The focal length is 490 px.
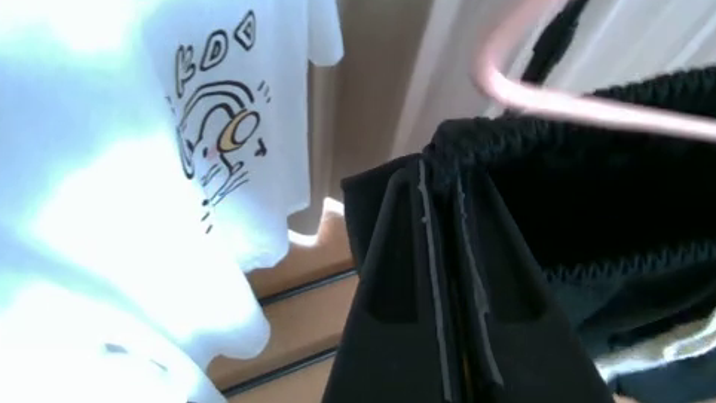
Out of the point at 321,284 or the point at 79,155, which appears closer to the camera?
the point at 79,155

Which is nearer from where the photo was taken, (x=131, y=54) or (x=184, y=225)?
(x=131, y=54)

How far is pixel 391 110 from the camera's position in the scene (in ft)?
3.07

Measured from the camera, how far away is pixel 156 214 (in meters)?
0.34

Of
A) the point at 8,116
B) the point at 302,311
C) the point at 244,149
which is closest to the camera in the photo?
the point at 8,116

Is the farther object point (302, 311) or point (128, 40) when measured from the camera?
point (302, 311)

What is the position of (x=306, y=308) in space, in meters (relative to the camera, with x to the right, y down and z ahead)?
(-0.122, 0.261, 1.191)

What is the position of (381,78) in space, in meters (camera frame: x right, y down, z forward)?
(0.043, -0.221, 0.864)

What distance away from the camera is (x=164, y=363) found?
1.269 feet

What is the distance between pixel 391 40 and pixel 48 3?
63.1 cm

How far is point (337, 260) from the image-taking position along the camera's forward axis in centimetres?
126.8

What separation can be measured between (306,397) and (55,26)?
1.00m

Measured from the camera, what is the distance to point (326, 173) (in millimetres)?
1115

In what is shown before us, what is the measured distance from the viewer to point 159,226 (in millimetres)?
355

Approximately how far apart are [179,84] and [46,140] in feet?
0.49

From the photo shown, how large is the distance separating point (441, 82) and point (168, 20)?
667mm

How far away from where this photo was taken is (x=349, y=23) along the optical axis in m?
0.76

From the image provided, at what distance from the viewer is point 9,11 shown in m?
0.19

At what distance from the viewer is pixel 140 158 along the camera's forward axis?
1.000ft

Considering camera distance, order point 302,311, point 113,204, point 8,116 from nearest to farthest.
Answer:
point 8,116, point 113,204, point 302,311

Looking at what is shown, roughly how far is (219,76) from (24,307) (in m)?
0.24

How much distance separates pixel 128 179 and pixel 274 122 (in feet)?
0.93

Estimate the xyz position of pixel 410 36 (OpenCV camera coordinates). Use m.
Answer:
(0.086, -0.267, 0.773)
